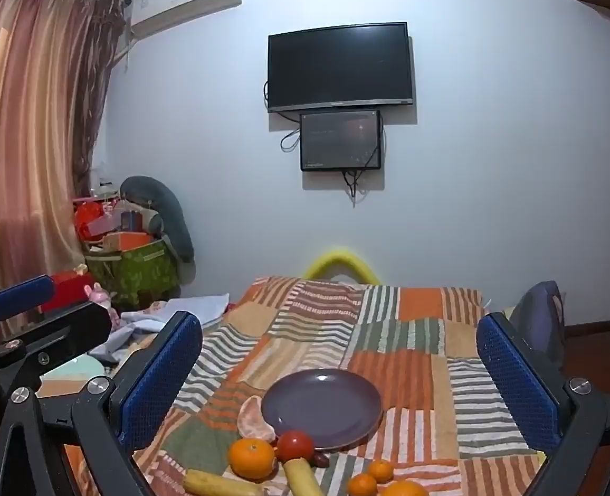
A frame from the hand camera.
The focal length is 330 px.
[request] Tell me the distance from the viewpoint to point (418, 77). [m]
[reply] 1.37
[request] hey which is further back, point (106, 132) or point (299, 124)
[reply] point (106, 132)
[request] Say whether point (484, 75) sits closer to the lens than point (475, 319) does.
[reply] No
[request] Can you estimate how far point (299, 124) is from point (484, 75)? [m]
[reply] 0.97
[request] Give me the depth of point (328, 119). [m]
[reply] 1.47
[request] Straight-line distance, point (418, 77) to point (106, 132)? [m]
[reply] 2.12
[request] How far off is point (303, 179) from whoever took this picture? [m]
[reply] 1.65
